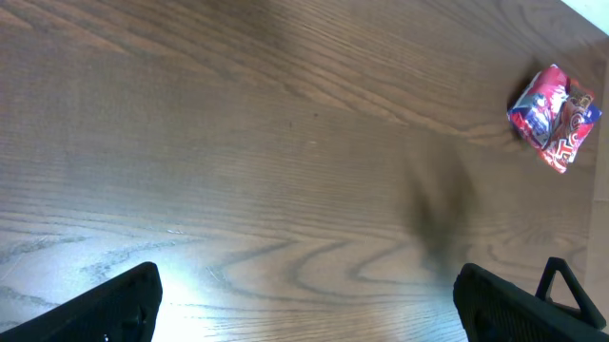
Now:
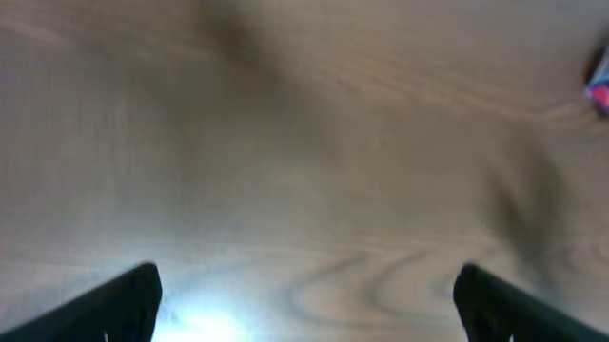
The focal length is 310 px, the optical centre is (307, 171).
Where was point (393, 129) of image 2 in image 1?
[331, 133]
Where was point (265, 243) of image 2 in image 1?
[202, 225]
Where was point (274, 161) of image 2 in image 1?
[218, 154]
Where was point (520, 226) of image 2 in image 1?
[430, 225]
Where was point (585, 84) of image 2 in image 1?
[508, 108]
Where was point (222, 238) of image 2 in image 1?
[163, 218]
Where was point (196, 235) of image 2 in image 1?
[139, 213]
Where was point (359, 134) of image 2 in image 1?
[299, 135]
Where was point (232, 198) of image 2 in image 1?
[176, 183]
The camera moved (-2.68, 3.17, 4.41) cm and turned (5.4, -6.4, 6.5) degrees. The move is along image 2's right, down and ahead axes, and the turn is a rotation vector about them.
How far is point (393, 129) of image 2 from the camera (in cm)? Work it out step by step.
Same point in image 1: (331, 133)
Lens distortion: small
With the camera's turn undone = (331, 133) rotated by (-5.4, 6.4, -6.5) degrees = (363, 158)
Parallax in x = 363 - 393 = -30 px
Pixels from centre = 363 - 307 = 56 px
Depth = (focal length × move right - pixels from centre × move ahead) / parallax = (310 × (-2.68) - 56 × 4.41) / (-30) = (-830.8 - 246.96) / (-30) = -1077.76 / (-30) = 35.9 cm
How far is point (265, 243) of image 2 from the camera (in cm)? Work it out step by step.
Same point in image 1: (202, 225)
Lens distortion: small
With the camera's turn undone = (202, 225) rotated by (-5.4, 6.4, -6.5) degrees = (246, 263)
Parallax in y = 263 - 243 = 20 px
Pixels from centre = 263 - 171 = 92 px
Depth = (focal length × move down - pixels from centre × move ahead) / parallax = (310 × 3.17 - 92 × 4.41) / 20 = (982.7 - 405.72) / 20 = 576.98 / 20 = 28.8 cm
